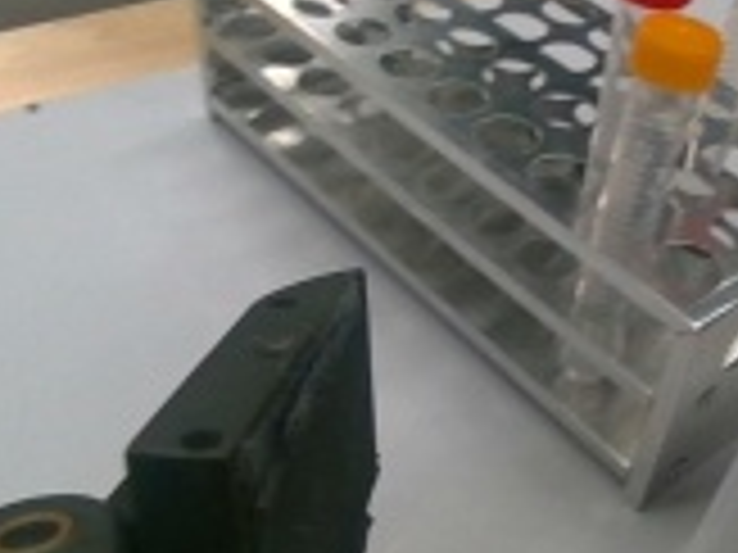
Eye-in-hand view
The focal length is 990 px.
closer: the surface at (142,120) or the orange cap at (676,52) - The orange cap at (676,52)
